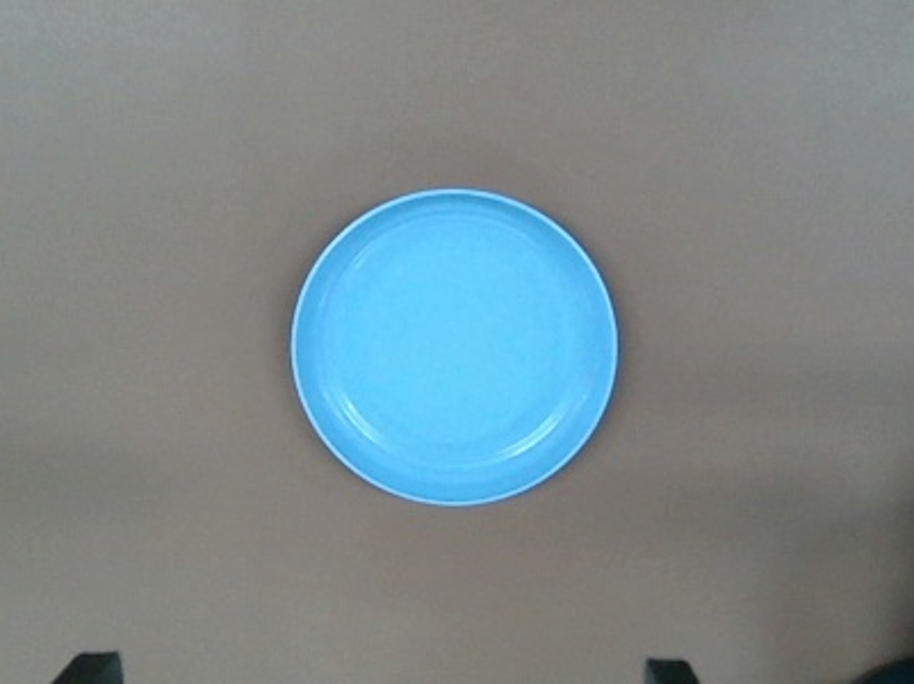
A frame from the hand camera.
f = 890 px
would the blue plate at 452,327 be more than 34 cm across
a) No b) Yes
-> a
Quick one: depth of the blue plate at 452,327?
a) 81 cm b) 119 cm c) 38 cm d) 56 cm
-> d
